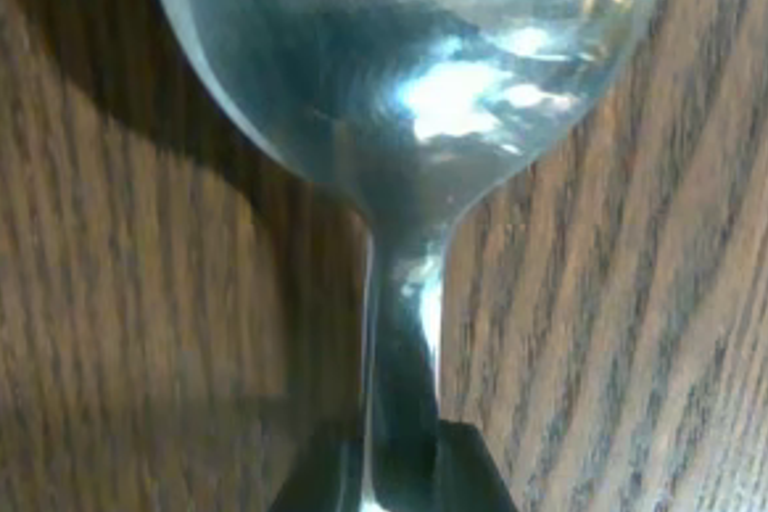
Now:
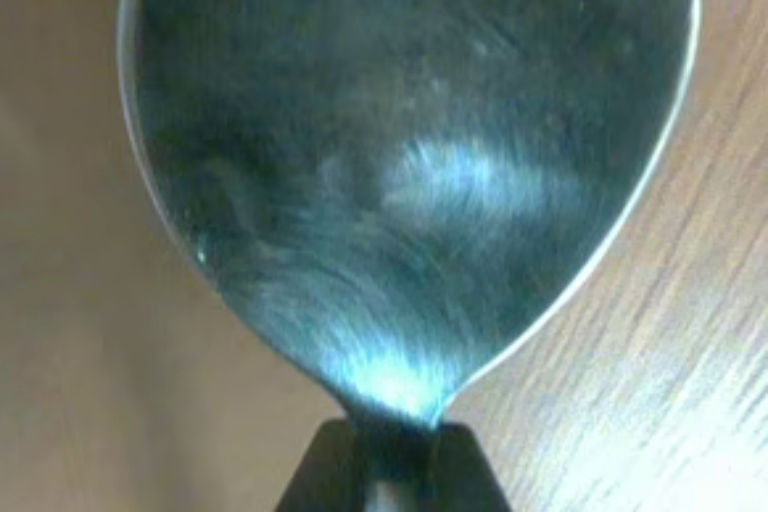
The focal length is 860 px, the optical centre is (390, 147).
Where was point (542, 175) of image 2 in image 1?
moved
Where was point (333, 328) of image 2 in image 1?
moved
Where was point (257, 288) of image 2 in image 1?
moved
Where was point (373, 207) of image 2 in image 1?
moved
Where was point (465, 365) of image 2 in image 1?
moved
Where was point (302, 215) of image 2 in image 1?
moved
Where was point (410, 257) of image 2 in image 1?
moved
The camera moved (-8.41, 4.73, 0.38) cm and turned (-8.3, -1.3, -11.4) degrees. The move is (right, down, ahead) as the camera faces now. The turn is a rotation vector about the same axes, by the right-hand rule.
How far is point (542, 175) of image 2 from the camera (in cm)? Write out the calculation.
Same point in image 1: it moved, so can't triangulate
Depth ~ 8.2 cm
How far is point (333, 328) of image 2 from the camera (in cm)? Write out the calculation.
Same point in image 1: it moved, so can't triangulate
Depth ~ 8.3 cm
